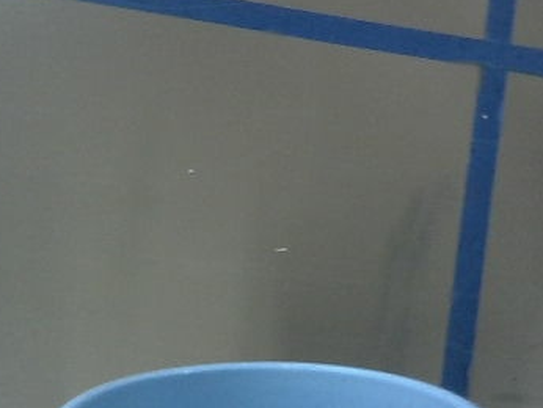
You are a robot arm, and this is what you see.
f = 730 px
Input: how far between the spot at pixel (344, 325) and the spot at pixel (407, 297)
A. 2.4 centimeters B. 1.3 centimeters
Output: A. 2.4 centimeters
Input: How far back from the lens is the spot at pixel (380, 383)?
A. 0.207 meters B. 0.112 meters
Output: A. 0.207 meters
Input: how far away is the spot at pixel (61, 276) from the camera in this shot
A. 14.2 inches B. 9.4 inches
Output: B. 9.4 inches
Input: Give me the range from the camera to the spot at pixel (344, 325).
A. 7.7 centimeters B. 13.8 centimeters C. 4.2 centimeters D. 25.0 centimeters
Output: D. 25.0 centimeters
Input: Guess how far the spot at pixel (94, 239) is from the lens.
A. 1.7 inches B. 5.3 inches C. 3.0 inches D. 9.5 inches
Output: D. 9.5 inches
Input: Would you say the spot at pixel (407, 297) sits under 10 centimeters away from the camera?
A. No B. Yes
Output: A. No
